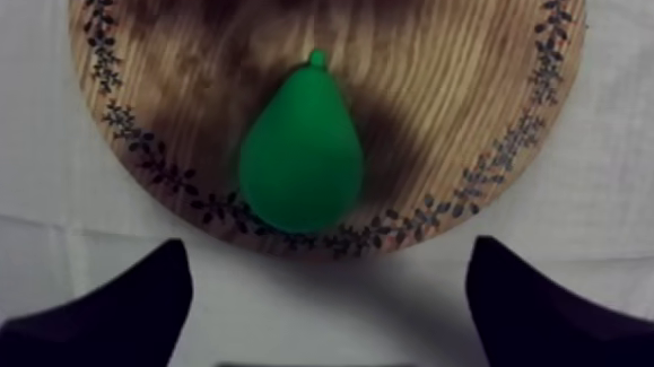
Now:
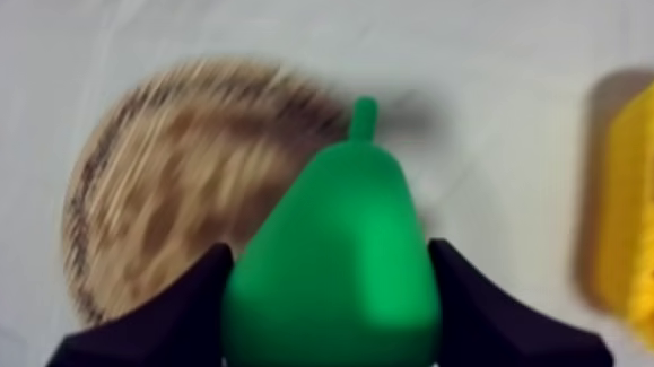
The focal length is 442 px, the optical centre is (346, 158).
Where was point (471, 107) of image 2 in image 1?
out of view
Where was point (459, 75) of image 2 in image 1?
out of view
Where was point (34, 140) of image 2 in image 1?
out of view
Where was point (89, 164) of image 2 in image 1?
out of view
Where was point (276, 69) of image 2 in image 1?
out of view
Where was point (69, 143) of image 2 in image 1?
out of view
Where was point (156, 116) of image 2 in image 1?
out of view
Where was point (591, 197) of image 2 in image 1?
out of view
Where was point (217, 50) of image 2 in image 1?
out of view
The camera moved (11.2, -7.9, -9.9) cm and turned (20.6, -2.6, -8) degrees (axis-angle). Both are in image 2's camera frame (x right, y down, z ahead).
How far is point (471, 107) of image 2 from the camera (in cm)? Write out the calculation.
Same point in image 1: out of view, so can't triangulate
Depth ~ 35.0 cm
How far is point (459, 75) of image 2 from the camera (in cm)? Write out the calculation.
Same point in image 1: out of view, so can't triangulate
Depth ~ 35.3 cm
